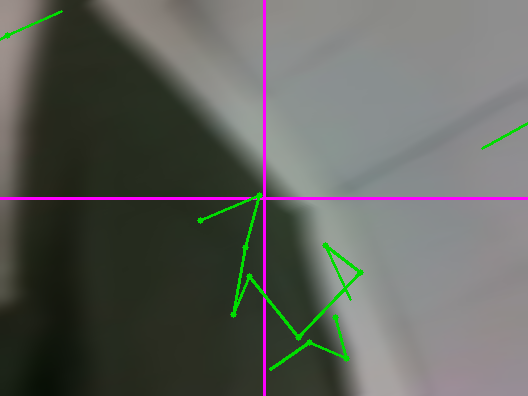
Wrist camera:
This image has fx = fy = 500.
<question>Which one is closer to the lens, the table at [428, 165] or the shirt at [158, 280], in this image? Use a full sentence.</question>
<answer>Of the table at [428, 165] and the shirt at [158, 280], the one in front from the camera's view is the shirt.</answer>
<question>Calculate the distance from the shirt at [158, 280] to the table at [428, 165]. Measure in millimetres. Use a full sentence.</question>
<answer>As the crow flies, the shirt at [158, 280] to the table at [428, 165] is 876 mm.</answer>
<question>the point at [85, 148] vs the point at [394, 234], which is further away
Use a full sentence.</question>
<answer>In this photo, of the point at [85, 148] and the point at [394, 234], the more distant one is the point at [394, 234].</answer>
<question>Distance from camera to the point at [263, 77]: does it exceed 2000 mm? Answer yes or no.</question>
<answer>no</answer>
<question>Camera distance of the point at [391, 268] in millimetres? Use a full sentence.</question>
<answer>Seen from the camera, the point at [391, 268] lies at a depth of 1065 mm.</answer>
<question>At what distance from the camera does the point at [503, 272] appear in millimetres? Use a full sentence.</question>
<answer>The z-distance from the camera to the point at [503, 272] is 935 mm.</answer>
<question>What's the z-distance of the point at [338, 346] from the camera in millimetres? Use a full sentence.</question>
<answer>From where the picture was taken, the point at [338, 346] is about 665 mm away.</answer>
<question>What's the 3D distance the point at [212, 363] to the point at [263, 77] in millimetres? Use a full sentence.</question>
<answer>The real-world distance between the point at [212, 363] and the point at [263, 77] is approximately 685 mm.</answer>
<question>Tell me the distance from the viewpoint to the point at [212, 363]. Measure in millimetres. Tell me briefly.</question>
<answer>The point at [212, 363] is at a depth of 405 mm.</answer>
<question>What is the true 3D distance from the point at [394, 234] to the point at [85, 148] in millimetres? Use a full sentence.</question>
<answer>A string stretched from the point at [394, 234] to the point at [85, 148] would measure 826 mm.</answer>
